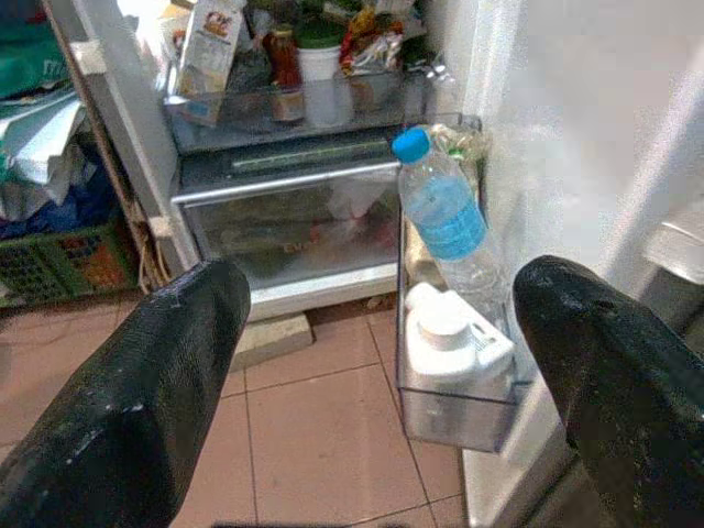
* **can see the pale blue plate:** N.
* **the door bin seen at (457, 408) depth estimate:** 15.4 inches.
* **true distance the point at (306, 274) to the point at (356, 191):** 8.8 inches.
